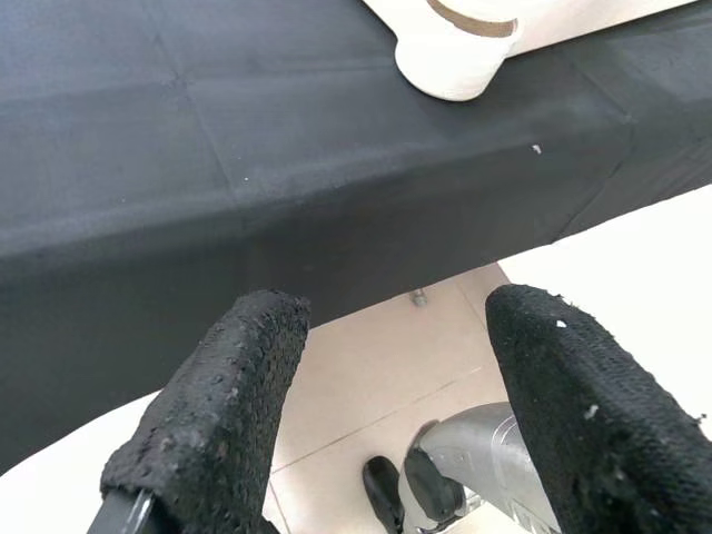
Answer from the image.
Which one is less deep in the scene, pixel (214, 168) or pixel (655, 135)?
pixel (214, 168)
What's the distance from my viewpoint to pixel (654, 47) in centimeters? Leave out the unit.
37.4
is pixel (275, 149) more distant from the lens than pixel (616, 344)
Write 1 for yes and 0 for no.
1
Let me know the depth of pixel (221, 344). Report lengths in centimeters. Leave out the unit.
7.1
